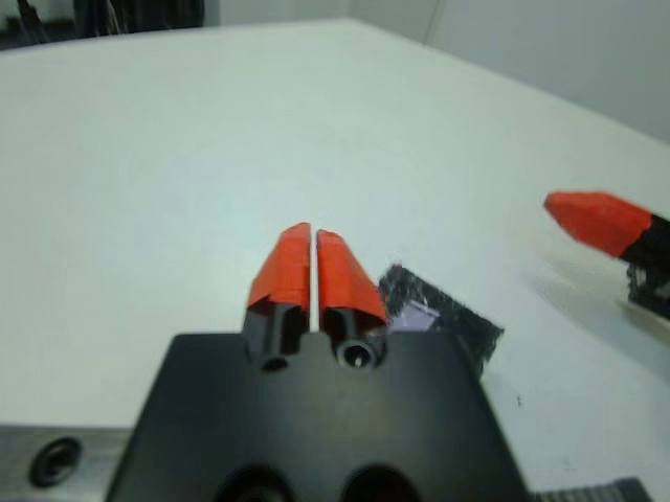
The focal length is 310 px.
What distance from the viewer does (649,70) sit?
20.50 inches

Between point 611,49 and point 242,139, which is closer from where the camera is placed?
point 242,139

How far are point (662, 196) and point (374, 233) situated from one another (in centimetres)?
43.8

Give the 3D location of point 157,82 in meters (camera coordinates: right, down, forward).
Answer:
(-0.194, -0.222, 0.382)

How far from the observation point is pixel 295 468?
42mm

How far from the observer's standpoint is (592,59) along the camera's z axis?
56.5 centimetres

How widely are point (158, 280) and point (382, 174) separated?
0.23 meters

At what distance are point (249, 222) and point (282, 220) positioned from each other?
25mm

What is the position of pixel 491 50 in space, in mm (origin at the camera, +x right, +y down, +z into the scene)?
(370, -451, 658)

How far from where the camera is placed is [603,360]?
0.669ft

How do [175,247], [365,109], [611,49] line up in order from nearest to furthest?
1. [175,247]
2. [365,109]
3. [611,49]

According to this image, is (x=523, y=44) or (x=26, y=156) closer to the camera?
(x=26, y=156)

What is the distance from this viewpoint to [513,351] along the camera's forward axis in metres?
0.20

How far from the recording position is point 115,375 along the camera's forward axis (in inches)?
5.93

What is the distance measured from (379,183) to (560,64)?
59.3cm

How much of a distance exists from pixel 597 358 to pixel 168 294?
0.910 feet

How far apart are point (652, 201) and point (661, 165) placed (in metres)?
0.17

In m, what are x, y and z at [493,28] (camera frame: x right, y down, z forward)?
(0.366, -0.487, 0.641)

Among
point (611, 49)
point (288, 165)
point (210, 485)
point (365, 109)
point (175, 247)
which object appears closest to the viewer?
point (210, 485)

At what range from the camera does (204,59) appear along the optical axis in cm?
45.6

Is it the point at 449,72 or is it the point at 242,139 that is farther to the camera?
the point at 449,72

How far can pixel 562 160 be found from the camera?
41.6 centimetres

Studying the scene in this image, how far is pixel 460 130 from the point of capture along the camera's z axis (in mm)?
428
